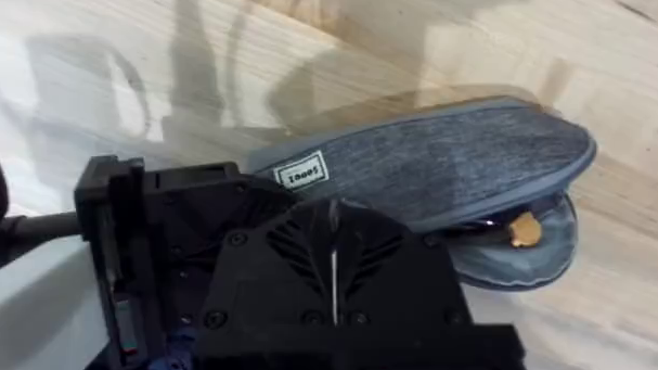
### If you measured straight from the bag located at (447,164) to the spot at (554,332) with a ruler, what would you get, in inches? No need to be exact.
Just about 10in.

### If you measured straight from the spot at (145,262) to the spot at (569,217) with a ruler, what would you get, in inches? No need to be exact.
Just about 10in.

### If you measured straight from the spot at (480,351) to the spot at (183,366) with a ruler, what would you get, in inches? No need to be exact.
Just about 15in.

